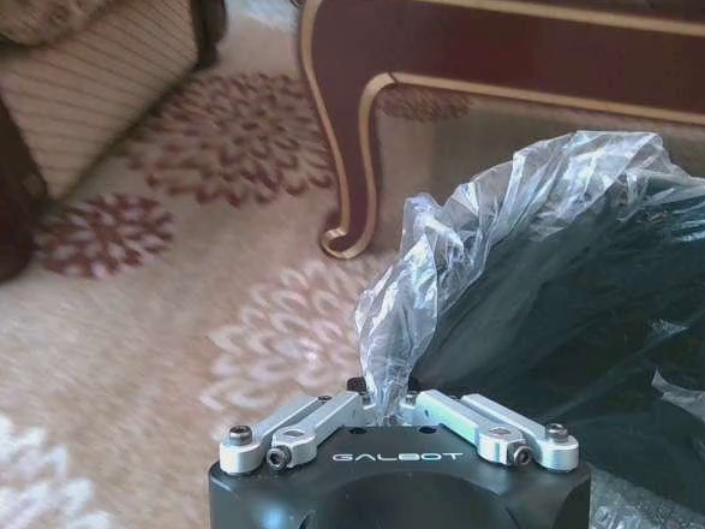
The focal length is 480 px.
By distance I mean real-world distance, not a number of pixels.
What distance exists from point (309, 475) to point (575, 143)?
16.7 centimetres

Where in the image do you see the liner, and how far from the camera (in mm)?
[452,257], 176 mm

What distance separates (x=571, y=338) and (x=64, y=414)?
0.58 metres

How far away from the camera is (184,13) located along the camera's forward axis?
108.6 centimetres

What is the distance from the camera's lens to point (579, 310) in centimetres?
21.2

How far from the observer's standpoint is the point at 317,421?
0.14 metres

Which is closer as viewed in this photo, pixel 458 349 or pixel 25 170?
pixel 458 349

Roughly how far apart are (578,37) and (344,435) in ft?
1.73

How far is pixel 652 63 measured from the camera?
1.678 ft

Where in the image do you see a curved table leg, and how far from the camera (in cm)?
(344, 162), 66.5 cm

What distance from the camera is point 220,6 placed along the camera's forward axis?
122.1cm

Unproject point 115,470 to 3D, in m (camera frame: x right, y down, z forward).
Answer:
(-0.262, 0.228, 0.517)

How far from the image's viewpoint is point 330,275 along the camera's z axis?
75.6 cm

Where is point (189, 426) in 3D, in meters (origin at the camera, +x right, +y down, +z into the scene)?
(-0.195, 0.193, 0.561)

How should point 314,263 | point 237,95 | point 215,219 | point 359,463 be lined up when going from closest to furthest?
point 359,463
point 314,263
point 215,219
point 237,95

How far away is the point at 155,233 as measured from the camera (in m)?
0.80

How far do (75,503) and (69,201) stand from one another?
1.799 feet

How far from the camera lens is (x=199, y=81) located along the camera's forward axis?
4.007 ft

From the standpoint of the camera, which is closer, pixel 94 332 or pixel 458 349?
pixel 458 349
